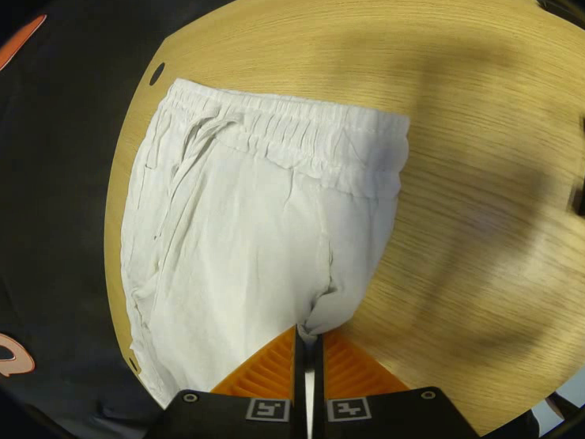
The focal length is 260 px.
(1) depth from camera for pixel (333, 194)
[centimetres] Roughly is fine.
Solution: 13
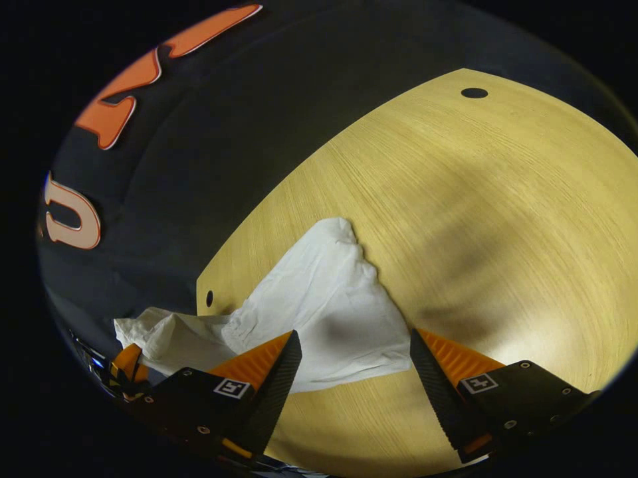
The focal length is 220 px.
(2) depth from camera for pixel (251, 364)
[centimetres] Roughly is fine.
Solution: 10
